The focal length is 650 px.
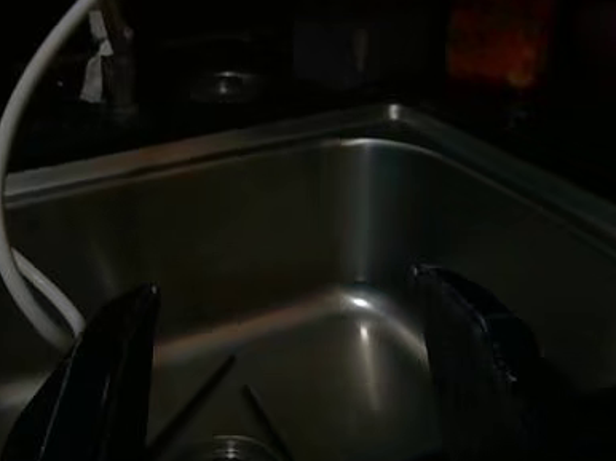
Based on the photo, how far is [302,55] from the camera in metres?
0.630

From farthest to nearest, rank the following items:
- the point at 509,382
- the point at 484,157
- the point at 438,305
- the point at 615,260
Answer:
the point at 484,157 > the point at 615,260 > the point at 438,305 > the point at 509,382

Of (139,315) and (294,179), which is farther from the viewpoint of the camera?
(294,179)

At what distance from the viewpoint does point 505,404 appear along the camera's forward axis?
0.269 feet

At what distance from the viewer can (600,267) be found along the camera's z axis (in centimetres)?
41.5

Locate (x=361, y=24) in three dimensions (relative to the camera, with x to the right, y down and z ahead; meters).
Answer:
(0.048, -0.191, 0.595)

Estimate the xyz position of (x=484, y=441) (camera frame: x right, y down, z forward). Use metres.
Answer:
(0.022, 0.026, 0.086)

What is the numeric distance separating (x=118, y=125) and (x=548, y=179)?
33.9 centimetres

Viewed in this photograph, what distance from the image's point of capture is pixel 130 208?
518 millimetres

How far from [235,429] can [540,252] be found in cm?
26.6

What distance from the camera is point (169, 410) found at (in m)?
0.530

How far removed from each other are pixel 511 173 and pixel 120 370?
44.0cm

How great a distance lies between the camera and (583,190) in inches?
17.10

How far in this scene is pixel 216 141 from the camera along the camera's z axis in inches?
21.69

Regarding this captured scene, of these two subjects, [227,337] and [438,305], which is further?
[227,337]

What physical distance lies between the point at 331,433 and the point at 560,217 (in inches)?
9.35

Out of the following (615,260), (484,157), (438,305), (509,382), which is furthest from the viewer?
(484,157)

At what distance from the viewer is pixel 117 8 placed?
500 millimetres

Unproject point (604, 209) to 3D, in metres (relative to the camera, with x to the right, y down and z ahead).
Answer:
(0.180, -0.014, 0.417)

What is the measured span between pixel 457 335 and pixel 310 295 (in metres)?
0.523

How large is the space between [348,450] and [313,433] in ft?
0.102

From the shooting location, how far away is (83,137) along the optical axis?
51.6 cm

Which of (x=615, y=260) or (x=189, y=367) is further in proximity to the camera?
(x=189, y=367)
